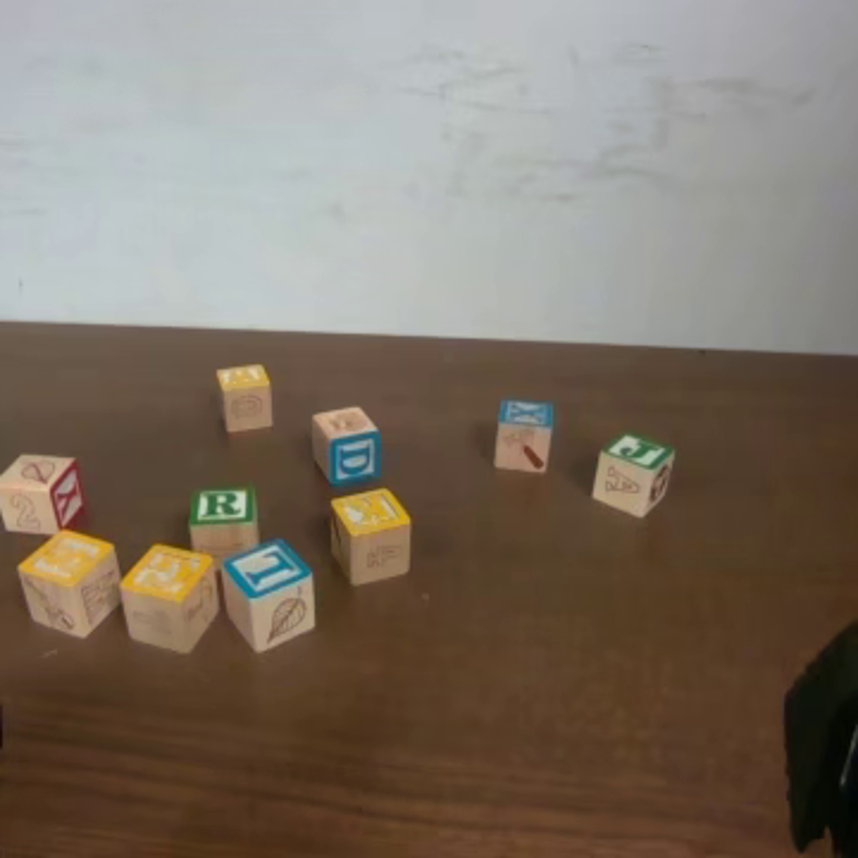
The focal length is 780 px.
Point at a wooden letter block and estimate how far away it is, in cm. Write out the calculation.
Position in the image: (67, 573)
Edge pixels: (69, 532), (69, 632)
Span in the image = 632 − 532 = 100 px
Real span ≈ 4.4 cm
Depth = focal length × real span ÷ span in the image = 780 × 4.4 ÷ 100 = 34.3 cm
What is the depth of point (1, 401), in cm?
54.0
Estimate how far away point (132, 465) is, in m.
0.468
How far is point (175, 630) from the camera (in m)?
0.329
